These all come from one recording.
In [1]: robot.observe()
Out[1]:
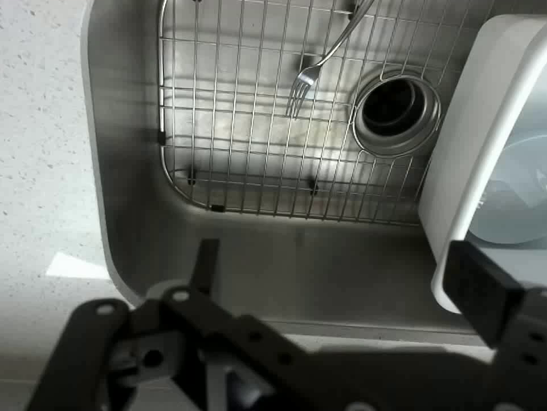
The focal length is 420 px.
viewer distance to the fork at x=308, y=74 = 0.33 meters.
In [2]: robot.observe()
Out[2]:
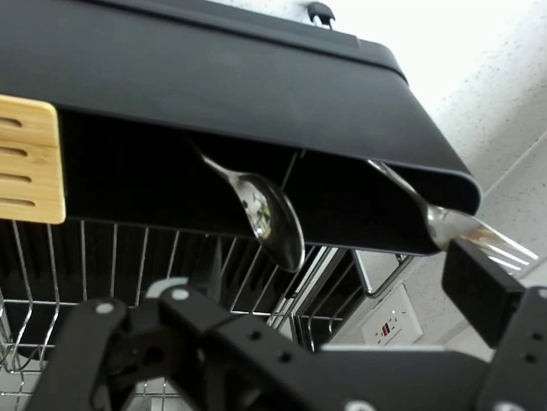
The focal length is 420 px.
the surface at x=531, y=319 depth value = 0.10 meters.
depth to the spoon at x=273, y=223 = 0.19 meters.
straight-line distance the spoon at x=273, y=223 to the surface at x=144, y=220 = 0.06 meters.
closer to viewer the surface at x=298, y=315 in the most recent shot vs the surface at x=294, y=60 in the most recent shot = The surface at x=294, y=60 in the most recent shot.
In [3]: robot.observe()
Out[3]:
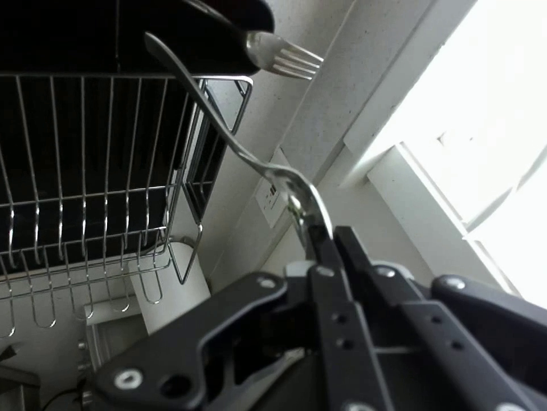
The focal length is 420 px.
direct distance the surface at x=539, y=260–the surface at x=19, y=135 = 0.51 meters.
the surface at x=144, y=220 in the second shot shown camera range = 0.19 meters.
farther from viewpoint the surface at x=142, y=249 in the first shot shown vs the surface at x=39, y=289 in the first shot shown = The surface at x=39, y=289 in the first shot shown.
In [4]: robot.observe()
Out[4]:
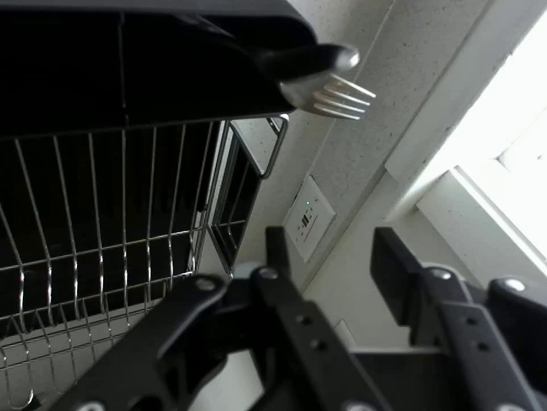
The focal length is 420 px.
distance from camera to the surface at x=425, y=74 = 0.44 meters.
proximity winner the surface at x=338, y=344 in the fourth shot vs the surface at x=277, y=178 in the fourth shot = The surface at x=338, y=344 in the fourth shot.
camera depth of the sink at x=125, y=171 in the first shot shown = 0.29 meters.
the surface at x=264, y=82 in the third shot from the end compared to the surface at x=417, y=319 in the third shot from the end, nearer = The surface at x=264, y=82 in the third shot from the end.
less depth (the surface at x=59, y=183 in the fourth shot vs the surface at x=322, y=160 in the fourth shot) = The surface at x=59, y=183 in the fourth shot.
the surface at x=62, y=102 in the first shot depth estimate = 0.33 meters.
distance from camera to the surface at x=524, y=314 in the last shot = 0.11 meters.
